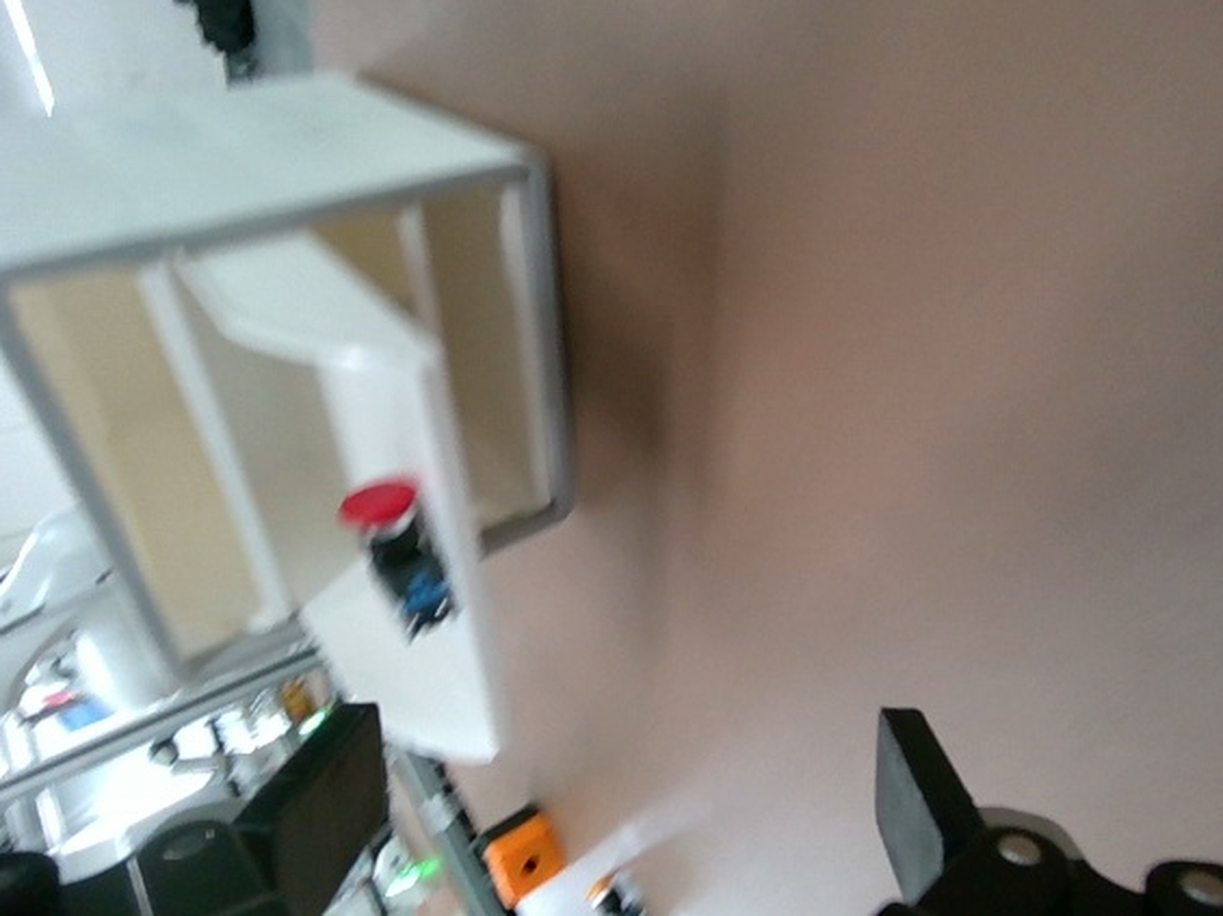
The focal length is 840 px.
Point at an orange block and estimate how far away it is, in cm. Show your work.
Location: (524, 854)
Endpoints: (503, 824), (540, 882)
Span in pixels = √((540 - 503)² + (882 - 824)²) = 69 px
Physical span ≈ 8.8 cm
Distance = focal length · physical span / span in pixels = 840 · 8.8 / 69 = 107.1 cm
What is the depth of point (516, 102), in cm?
52.1
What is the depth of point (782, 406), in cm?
40.5
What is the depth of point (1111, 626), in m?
0.295
